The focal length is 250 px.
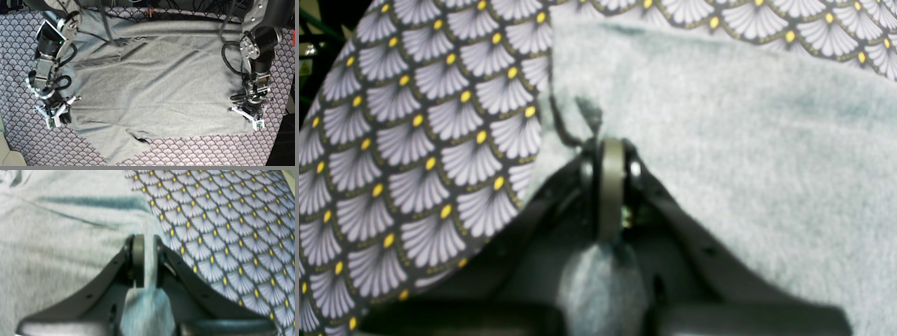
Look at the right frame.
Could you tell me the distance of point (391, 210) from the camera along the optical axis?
12.5 centimetres

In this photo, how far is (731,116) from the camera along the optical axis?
0.410 feet

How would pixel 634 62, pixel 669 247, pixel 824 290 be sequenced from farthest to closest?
pixel 634 62 > pixel 824 290 > pixel 669 247

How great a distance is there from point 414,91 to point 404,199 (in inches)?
2.46

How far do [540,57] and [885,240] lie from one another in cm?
18.7

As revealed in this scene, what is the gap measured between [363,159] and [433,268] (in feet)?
0.242

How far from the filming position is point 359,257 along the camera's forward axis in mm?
120

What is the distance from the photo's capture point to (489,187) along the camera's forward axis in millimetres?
125

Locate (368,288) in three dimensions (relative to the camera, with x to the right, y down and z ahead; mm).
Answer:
(-109, 55, 116)

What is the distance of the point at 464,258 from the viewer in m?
0.117

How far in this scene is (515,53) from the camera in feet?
0.481

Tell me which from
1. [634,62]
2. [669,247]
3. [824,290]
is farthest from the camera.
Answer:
[634,62]

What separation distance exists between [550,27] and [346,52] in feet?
0.424

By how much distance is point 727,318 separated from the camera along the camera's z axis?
39 millimetres

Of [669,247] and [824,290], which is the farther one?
[824,290]

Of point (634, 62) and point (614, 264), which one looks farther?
point (634, 62)

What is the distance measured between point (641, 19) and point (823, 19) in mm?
100

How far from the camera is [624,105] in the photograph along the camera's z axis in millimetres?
126

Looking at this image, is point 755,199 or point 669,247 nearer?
point 669,247

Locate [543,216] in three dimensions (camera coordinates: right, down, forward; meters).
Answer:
(-0.017, 0.013, 0.074)

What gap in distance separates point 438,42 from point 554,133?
9.7cm

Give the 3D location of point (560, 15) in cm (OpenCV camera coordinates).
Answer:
(-2.5, -9.2, 15.0)

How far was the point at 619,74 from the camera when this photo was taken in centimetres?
13.3
